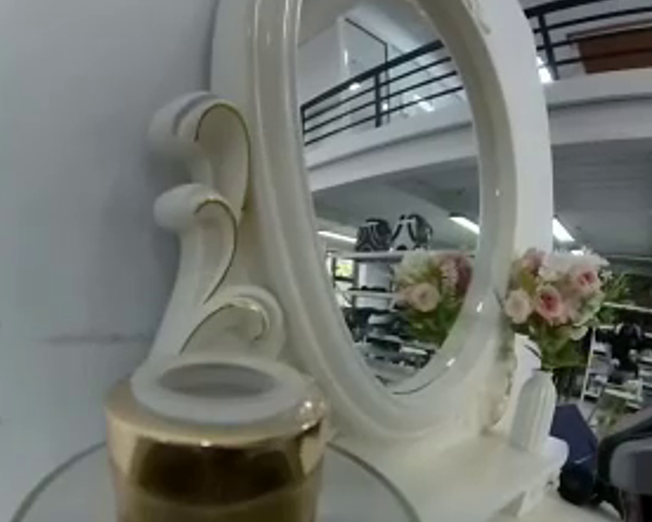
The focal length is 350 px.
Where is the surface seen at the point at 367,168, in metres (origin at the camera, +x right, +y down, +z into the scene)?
(0.486, -1.056, 4.397)

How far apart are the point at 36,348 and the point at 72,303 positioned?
0.040 metres

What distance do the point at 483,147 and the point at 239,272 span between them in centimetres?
55.6

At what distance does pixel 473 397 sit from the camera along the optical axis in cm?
53.0

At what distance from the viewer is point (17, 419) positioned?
0.527 feet

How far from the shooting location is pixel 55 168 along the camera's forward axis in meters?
0.200

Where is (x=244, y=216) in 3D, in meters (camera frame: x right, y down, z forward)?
(-0.053, -0.031, 0.243)

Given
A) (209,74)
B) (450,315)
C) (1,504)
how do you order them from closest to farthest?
(1,504)
(209,74)
(450,315)

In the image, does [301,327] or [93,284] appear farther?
[301,327]

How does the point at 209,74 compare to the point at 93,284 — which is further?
the point at 209,74

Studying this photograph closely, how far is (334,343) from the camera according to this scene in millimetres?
288

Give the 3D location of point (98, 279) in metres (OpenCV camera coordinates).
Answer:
(-0.154, 0.005, 0.215)

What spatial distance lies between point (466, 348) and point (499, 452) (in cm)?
17.6

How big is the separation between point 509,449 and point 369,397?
37.2cm

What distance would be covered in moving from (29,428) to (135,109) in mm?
248

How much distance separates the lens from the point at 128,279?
0.231 metres

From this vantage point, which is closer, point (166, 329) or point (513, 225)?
point (166, 329)

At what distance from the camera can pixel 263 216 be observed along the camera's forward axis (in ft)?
0.806

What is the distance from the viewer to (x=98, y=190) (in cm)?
22.0

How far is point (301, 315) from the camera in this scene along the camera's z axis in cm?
26.5

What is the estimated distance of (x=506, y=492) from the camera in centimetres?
38.3

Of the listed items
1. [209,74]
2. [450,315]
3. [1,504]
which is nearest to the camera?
[1,504]

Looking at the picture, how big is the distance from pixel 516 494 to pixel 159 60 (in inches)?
22.71
